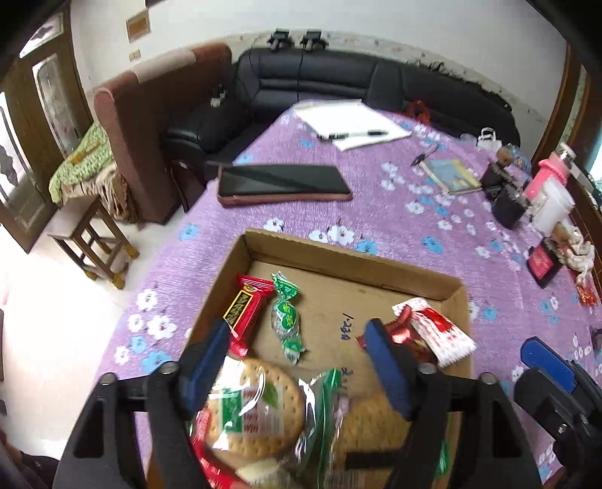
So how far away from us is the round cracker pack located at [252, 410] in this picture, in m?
approx. 0.127 m
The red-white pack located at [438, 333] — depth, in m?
approx. 0.148 m
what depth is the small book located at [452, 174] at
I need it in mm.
approx. 317 mm
